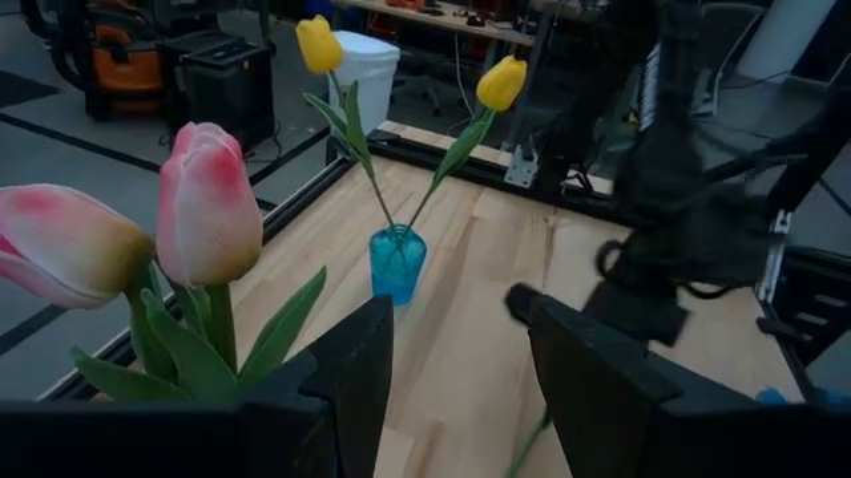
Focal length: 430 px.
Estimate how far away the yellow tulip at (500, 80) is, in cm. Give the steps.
Actual size ≈ 3.1 cm
Edge pixels: (487, 73), (519, 92)
Size in the image = √((519 - 487)² + (92 - 73)²) = 37 px
Depth = focal length · actual size / size in the image = 430 · 3.1 / 37 = 36.0 cm
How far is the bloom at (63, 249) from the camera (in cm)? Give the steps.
Actual size ≈ 3.4 cm
Edge pixels: (42, 296), (87, 197)
Size in the image = √((87 - 42)² + (296 - 197)²) = 109 px
Depth = focal length · actual size / size in the image = 430 · 3.4 / 109 = 13.4 cm
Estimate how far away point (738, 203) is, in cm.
32.3
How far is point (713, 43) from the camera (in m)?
2.581
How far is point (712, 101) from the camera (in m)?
2.825
